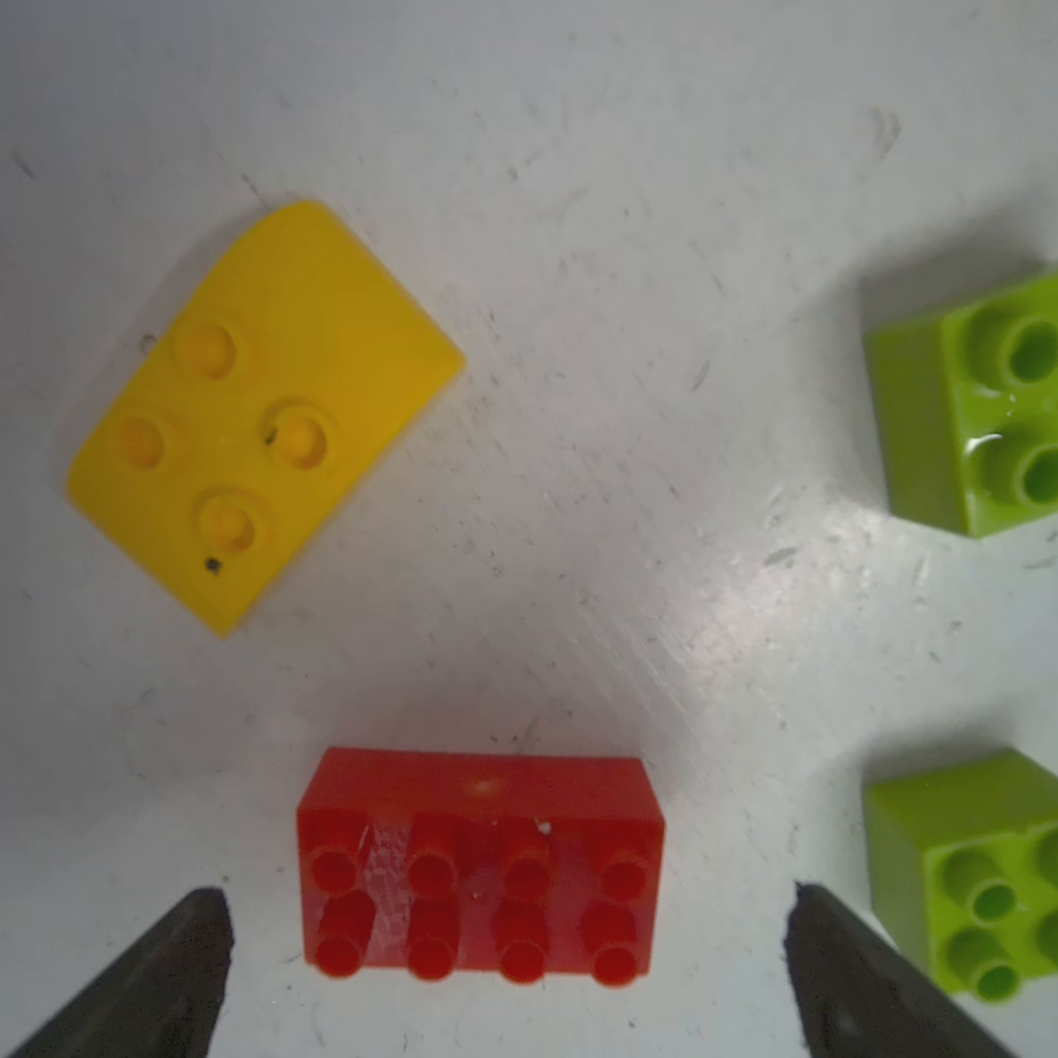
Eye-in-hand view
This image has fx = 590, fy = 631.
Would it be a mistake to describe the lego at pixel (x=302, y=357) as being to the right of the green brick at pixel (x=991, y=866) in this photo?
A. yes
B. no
A

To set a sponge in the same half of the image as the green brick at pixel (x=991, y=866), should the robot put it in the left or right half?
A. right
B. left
A

